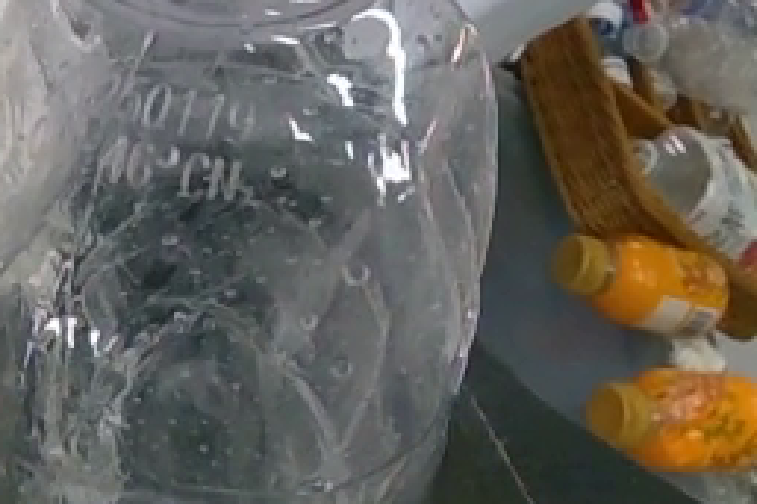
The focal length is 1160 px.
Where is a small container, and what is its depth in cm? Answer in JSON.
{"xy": [690, 422], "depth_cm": 73.3}
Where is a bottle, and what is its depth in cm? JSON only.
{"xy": [646, 284], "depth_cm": 79.0}
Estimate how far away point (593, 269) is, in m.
0.79
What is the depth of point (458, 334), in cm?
10.5
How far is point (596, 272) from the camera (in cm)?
78.6
